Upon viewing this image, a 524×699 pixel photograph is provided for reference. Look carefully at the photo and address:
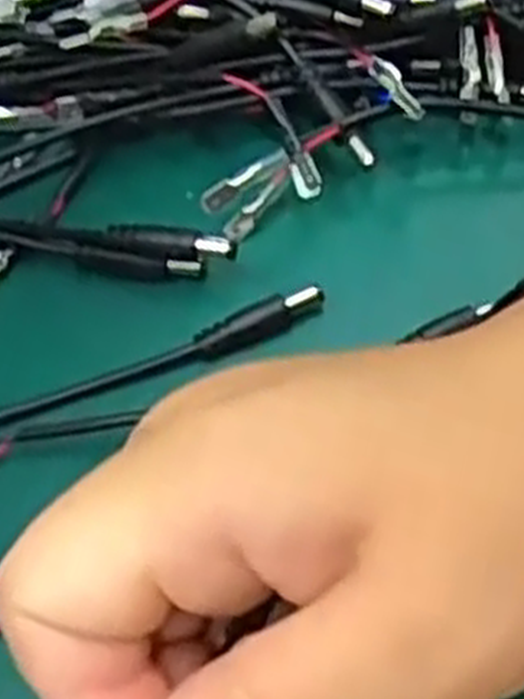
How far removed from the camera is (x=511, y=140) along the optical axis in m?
0.333

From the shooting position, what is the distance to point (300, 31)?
12.99 inches

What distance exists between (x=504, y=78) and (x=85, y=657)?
21.6 centimetres

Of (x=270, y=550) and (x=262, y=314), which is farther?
(x=262, y=314)

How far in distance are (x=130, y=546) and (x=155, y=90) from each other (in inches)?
7.58

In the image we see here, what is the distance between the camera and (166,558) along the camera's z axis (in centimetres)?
16.3

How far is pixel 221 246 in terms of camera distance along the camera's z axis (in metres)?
0.305

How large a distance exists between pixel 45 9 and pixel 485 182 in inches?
5.63

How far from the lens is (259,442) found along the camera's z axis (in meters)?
0.164

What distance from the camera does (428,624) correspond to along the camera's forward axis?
0.495 feet

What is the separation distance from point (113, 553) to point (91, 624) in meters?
0.011

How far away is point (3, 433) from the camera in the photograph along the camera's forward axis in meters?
0.297

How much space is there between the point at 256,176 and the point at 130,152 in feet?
0.152

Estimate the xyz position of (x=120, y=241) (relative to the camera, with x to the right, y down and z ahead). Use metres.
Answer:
(-0.037, -0.029, 0.312)

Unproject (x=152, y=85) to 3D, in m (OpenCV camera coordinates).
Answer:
(-0.031, -0.075, 0.328)

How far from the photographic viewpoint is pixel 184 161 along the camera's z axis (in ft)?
1.115

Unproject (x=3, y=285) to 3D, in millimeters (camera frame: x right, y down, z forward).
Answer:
(-69, -18, 321)

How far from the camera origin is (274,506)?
16.0cm

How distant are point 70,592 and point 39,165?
19.7cm
